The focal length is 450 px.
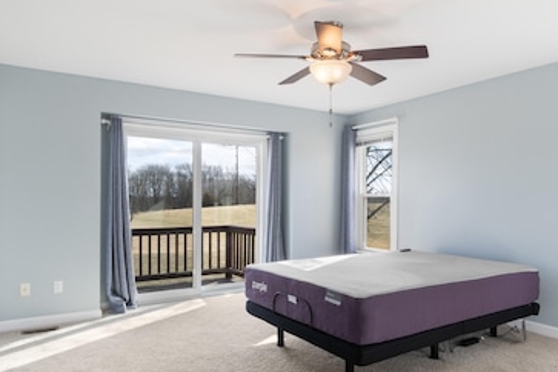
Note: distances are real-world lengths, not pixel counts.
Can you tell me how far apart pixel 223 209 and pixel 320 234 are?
137cm

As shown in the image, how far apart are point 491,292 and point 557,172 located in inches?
53.0

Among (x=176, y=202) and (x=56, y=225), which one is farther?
(x=176, y=202)

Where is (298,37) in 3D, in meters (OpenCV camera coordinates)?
(0.16, -1.11, 3.42)

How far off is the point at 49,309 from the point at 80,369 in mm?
1407

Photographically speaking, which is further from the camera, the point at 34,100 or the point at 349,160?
the point at 349,160

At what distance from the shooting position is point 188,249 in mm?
5483

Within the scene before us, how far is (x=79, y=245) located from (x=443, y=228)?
3.79 meters

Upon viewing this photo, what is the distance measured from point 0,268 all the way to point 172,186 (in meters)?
1.83

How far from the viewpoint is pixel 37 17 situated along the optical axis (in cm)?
325

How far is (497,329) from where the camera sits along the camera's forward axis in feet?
12.8

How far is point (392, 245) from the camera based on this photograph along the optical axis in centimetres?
556

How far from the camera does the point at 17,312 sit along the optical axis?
4.29 m

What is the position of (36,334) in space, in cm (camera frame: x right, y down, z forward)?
(-211, 131, 410)

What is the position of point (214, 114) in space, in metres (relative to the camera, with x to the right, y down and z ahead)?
(-0.73, -0.82, 5.35)

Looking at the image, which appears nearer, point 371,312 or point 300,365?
point 371,312

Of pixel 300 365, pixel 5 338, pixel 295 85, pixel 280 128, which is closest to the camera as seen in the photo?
pixel 300 365

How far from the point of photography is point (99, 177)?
4716 mm

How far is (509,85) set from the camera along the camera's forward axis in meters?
4.16

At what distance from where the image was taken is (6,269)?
4.25m

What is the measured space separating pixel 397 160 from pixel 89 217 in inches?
137

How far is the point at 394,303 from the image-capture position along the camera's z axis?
2755mm

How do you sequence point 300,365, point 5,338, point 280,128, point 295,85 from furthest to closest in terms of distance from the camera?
1. point 280,128
2. point 295,85
3. point 5,338
4. point 300,365
